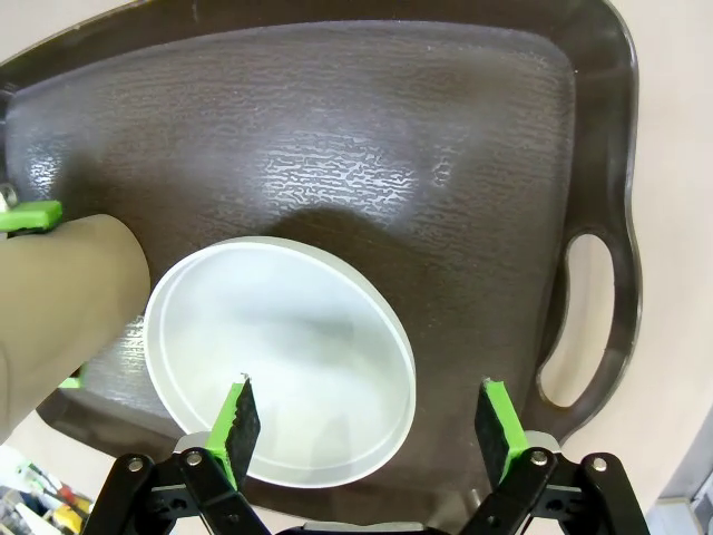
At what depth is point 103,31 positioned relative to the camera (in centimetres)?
14.8

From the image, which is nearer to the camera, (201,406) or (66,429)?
(201,406)

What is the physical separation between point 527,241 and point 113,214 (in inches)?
8.43

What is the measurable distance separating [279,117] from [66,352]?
0.144 m

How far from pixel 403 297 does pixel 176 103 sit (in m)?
0.143

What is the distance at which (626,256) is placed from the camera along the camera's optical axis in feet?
0.444

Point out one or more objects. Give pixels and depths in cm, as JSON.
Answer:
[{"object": "white bowl", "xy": [280, 357], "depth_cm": 18.7}]

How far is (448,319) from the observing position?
0.604ft

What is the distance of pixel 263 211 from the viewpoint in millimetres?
181

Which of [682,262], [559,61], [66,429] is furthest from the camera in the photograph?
[66,429]

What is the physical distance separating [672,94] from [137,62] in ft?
0.852

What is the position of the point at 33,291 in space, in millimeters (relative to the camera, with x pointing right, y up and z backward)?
(-133, -6, -129)

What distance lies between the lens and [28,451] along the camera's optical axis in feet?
1.164

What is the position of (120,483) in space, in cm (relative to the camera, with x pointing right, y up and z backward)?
(-5.7, -5.0, -7.7)

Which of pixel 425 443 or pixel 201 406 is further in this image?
pixel 425 443

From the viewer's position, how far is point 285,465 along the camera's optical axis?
18.1 centimetres

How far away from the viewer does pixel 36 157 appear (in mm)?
193

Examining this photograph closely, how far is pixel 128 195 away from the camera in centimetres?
19.1
